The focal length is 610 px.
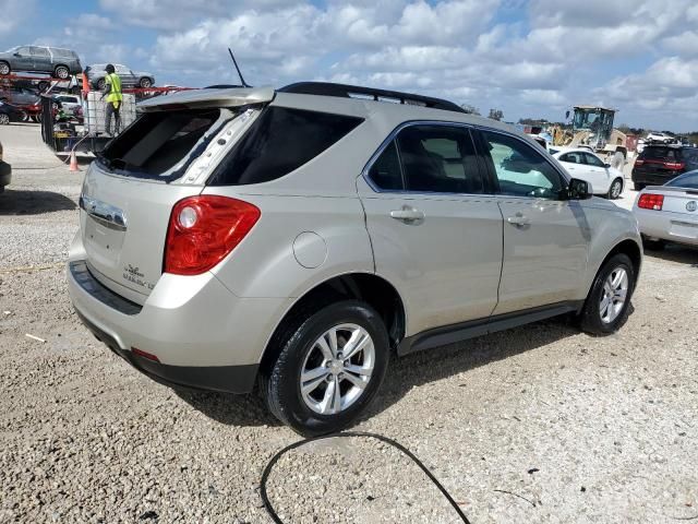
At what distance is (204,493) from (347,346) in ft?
3.39

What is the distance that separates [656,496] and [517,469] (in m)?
0.68

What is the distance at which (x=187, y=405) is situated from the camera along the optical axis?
11.7 feet

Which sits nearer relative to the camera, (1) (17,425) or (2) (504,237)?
(1) (17,425)

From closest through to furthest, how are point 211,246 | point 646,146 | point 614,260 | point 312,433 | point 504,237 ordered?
point 211,246
point 312,433
point 504,237
point 614,260
point 646,146

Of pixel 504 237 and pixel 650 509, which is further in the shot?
pixel 504 237

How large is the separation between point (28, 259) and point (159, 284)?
4292mm

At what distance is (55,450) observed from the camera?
301 cm

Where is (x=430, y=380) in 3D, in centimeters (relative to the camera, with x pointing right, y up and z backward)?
(56, -82, -417)

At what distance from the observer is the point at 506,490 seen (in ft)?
9.84

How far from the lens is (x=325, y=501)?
2812mm

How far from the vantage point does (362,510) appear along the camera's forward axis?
2773 millimetres

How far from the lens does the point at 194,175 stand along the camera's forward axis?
2.85m

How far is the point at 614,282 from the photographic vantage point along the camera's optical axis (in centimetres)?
530

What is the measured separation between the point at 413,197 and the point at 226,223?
1.20 m

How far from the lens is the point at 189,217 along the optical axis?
276 cm

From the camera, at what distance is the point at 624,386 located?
14.1 feet

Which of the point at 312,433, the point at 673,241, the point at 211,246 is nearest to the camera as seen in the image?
the point at 211,246

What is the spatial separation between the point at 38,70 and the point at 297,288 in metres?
38.4

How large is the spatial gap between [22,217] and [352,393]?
7106 millimetres

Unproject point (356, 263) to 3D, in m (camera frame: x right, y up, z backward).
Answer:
(0.04, -0.01, -3.13)

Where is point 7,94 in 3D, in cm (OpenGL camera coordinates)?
(-1836, 899, -3250)

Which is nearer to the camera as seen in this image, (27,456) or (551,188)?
(27,456)
